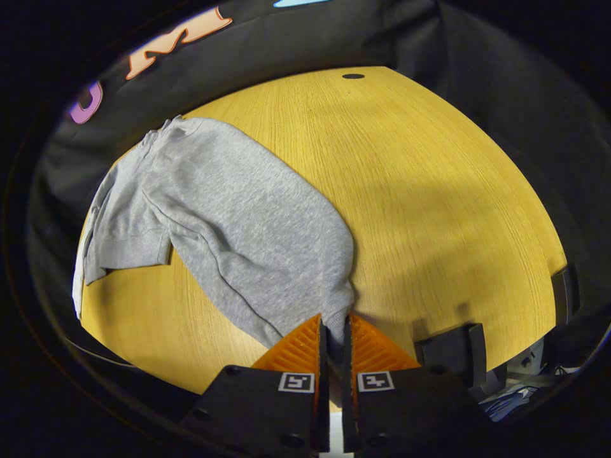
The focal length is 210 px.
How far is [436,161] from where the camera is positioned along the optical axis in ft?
0.616

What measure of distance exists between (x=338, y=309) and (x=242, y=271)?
0.302ft

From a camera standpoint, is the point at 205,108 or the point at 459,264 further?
the point at 205,108

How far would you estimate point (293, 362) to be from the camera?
8.3cm

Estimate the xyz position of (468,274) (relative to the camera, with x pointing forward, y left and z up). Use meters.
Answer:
(0.130, -0.138, -0.044)

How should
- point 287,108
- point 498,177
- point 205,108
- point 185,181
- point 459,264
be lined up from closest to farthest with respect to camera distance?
point 459,264 → point 498,177 → point 185,181 → point 287,108 → point 205,108

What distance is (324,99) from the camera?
0.297m

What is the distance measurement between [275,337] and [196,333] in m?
0.098

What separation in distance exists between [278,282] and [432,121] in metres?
0.316

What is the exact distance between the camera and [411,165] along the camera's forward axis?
193 mm

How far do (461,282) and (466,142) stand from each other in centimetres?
21.8

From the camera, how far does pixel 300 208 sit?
19.2 centimetres

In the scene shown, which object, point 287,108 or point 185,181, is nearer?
point 185,181

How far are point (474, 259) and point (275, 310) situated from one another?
18.1cm

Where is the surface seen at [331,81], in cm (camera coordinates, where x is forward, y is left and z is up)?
(33.8, -3.9, 37.5)

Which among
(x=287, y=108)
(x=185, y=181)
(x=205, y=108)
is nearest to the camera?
(x=185, y=181)

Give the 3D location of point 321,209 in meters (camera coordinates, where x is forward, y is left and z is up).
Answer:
(0.185, -0.014, 0.020)

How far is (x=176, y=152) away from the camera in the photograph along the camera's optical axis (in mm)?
295

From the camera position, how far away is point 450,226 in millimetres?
153

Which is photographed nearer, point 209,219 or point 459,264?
point 459,264

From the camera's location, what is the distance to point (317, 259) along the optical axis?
0.546 feet

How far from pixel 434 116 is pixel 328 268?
0.304 metres

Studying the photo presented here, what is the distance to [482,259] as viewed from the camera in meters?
0.130
